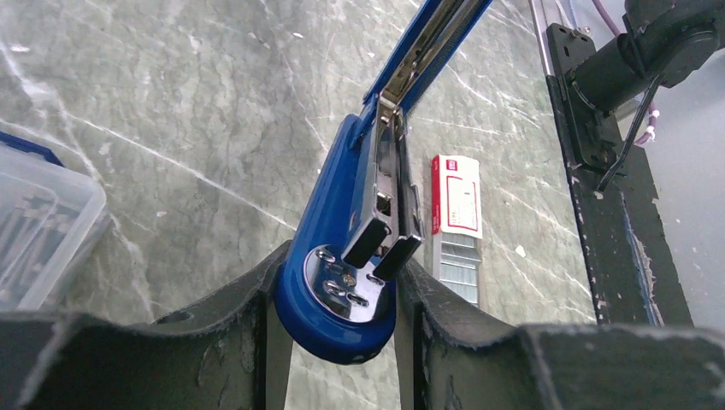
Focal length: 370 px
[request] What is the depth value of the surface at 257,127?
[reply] 26.9cm
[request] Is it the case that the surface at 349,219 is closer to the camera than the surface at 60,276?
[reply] yes
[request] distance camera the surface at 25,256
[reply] 16.2cm
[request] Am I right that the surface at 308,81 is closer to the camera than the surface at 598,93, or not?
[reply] yes
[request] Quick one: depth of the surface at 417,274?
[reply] 10.6cm
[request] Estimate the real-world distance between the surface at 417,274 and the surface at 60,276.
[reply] 16.6cm
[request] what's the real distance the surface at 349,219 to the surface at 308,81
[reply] 21.1cm
